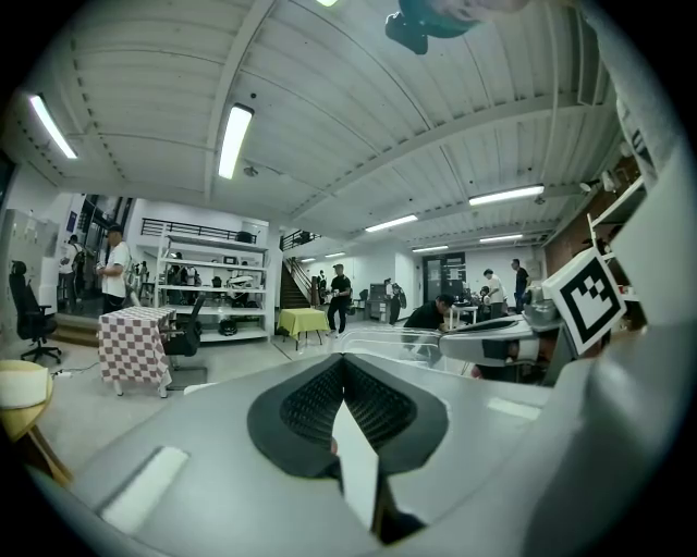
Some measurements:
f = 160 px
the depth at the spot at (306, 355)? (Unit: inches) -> 99.6 in
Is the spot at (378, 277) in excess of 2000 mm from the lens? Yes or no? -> yes
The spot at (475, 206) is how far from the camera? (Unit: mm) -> 2726 mm
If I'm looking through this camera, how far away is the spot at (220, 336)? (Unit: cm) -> 237.9 cm
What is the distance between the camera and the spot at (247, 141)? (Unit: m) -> 1.581 m
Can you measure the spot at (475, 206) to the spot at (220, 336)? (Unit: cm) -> 551.6 cm
